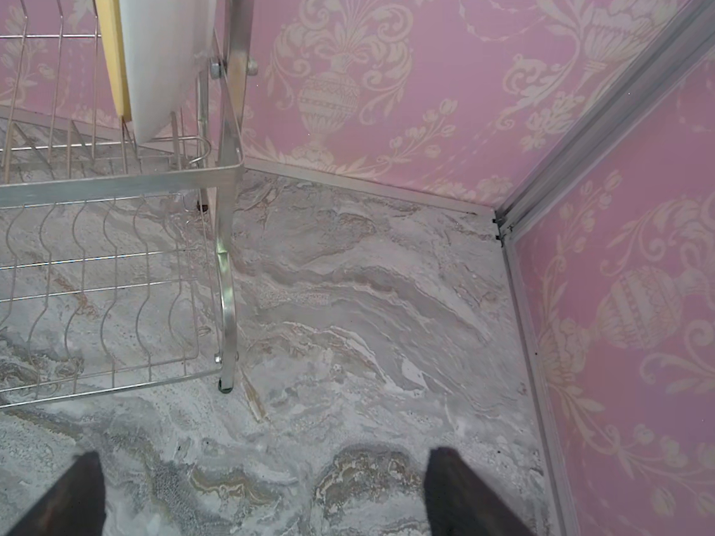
### what depth is the spot at (629, 458) at
52.7 cm.

### The spot at (408, 21) — depth?
48.2 cm.

### I'd like the distance from the camera to the spot at (541, 254).
69.8 cm.

### What's the distance to the spot at (446, 114) from the camera position?
59.1 cm.

### I need the actual distance from the spot at (629, 458) to the spot at (304, 519), not the on-screen one.
34.0 cm.

### quick q: the spot at (304, 519) farther from cam than the spot at (138, 219)? Answer yes or no.
No.

### What's the depth to the spot at (449, 387)?
54.5 cm.

